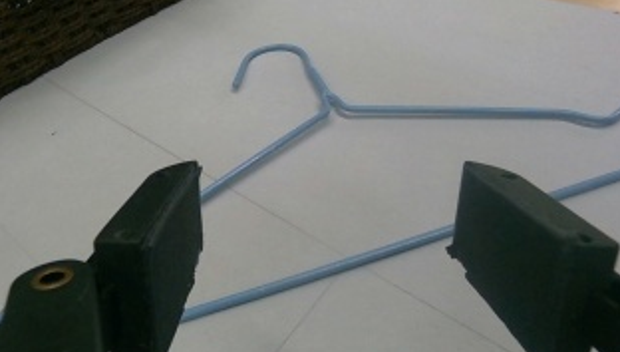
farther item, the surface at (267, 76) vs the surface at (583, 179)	surface at (267, 76)
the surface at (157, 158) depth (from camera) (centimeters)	26
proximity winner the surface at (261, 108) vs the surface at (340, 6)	surface at (261, 108)
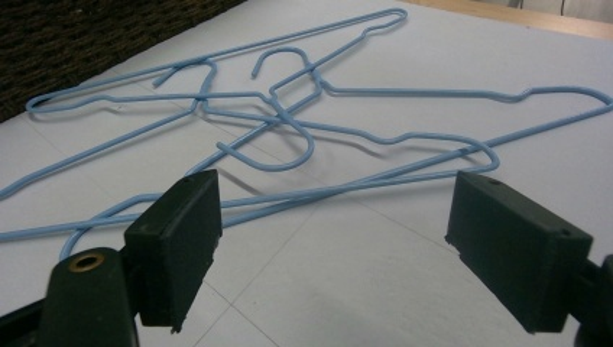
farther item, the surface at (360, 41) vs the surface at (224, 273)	surface at (360, 41)
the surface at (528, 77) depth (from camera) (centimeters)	27
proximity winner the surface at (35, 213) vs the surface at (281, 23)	surface at (35, 213)
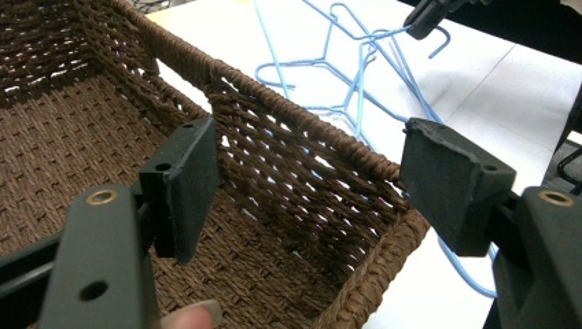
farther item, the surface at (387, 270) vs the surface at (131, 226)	surface at (387, 270)
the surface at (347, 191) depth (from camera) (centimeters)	15
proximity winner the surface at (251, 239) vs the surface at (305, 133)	surface at (305, 133)
